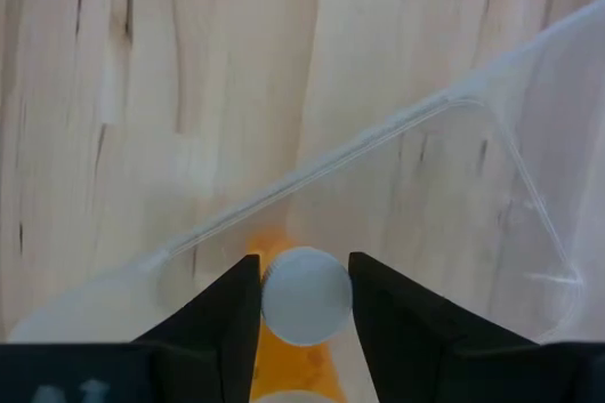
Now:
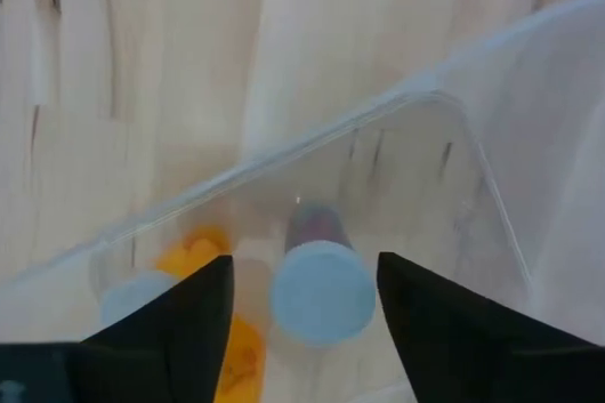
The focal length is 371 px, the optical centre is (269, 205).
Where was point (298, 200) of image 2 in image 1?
[354, 201]
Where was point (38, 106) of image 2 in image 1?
[104, 126]
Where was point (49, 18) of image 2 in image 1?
[121, 48]
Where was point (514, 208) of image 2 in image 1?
[547, 197]
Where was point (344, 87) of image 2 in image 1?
[389, 96]
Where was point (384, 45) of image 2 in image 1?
[421, 59]
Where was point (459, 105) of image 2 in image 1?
[489, 108]
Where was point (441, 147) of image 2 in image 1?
[477, 146]
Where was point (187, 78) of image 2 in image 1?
[248, 93]
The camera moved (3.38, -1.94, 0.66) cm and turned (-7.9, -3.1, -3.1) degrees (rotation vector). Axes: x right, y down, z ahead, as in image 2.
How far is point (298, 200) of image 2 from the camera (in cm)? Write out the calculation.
Match in image 1: (354, 201)
Lens distortion: small
Corrected for the turn = (354, 201) rotated by (7.9, 3.1, 3.1) degrees = (378, 154)
Parallax in x = 378 - 298 = 80 px
Pixels from centre = 378 - 269 = 109 px
Depth = (focal length * move right - pixels from centre * move ahead) / parallax = (371 * 3.38 - 109 * 0.66) / 80 = (1253.98 - 71.94) / 80 = 1182.04 / 80 = 14.8 cm
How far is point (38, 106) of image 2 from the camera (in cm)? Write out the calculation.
Match in image 1: (104, 126)
Lens distortion: small
Corrected for the turn = (104, 126) rotated by (7.9, 3.1, 3.1) degrees = (127, 64)
Parallax in x = 127 - 38 = 89 px
Pixels from centre = 127 - 269 = -142 px
Depth = (focal length * move right - pixels from centre * move ahead) / parallax = (371 * 3.38 - (-142) * 0.66) / 89 = (1253.98 - (-93.72)) / 89 = 1347.7 / 89 = 15.1 cm
